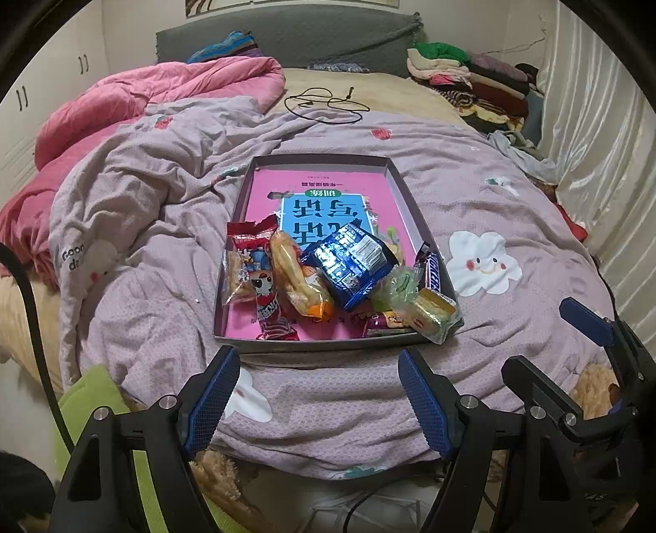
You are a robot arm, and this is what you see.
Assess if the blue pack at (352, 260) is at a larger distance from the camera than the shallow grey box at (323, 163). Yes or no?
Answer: No.
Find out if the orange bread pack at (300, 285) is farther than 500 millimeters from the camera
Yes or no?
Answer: No.
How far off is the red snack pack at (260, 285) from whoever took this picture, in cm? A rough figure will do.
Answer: Around 19 centimeters.
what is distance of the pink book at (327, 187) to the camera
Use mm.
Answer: Around 372 millimeters.
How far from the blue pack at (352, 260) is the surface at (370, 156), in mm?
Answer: Around 262 millimeters.
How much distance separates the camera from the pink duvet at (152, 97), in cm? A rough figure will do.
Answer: Around 55 centimeters.
